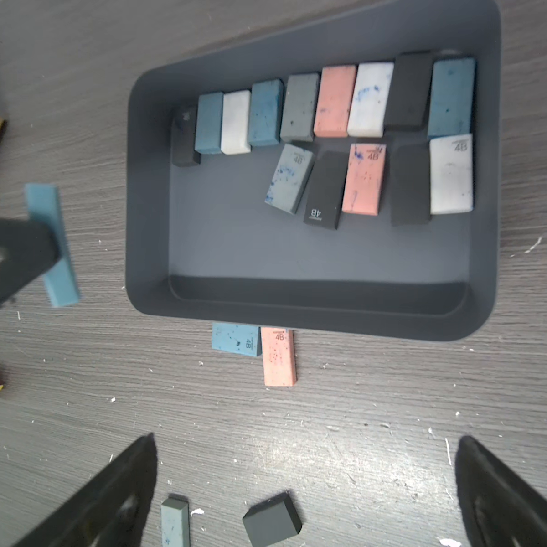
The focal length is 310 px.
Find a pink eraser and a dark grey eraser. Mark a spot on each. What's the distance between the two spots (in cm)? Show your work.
Pink eraser: pixel (367, 154), depth ≈ 21.3 cm
Dark grey eraser: pixel (273, 523), depth ≈ 24.0 cm
Gap in the image plane ≈ 26.8 cm
Depth gap = 24.0 - 21.3 = 2.7 cm
Straight-line distance = √(gap in the image plane² + depth gap²) = √(26.8² + 2.7²) = 26.9 cm
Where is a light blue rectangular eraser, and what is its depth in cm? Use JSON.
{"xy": [236, 338], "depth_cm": 25.2}
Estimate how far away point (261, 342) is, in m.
0.244
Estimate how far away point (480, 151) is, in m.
0.187
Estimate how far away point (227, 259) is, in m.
0.265
